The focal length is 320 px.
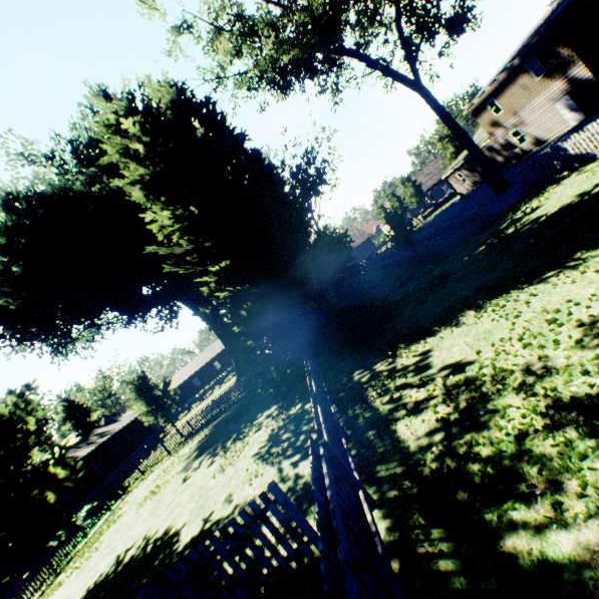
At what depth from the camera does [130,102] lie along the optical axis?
556 inches

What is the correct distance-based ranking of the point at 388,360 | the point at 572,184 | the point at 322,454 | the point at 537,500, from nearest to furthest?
the point at 537,500
the point at 322,454
the point at 388,360
the point at 572,184

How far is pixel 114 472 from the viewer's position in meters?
37.3

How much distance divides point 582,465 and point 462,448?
5.12 ft

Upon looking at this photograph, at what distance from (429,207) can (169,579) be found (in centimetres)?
6115

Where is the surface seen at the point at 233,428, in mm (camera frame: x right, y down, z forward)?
(-3488, 6834, 17188)

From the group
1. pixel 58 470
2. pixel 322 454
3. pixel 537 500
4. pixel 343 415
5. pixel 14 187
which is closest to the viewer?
pixel 537 500

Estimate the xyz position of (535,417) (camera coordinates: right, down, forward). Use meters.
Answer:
(3.17, 1.59, 4.31)

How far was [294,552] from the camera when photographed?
16.3 feet

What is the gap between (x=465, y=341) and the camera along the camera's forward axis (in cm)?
745

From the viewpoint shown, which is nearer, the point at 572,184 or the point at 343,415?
the point at 343,415

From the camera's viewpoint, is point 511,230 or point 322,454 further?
point 511,230

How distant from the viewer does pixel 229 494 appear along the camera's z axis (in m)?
9.74

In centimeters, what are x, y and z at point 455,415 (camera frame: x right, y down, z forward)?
(266, 199, 549)

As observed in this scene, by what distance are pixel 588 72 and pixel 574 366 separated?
28.3m

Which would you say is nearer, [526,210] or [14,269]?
[526,210]

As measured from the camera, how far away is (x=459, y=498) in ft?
13.5

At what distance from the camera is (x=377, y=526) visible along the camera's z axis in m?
4.67

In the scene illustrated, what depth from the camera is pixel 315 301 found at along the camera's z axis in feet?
48.5

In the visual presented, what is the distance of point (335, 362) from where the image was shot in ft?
46.0

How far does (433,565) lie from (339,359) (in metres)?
10.4

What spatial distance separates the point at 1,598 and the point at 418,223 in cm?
5134

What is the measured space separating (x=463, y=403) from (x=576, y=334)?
6.81ft
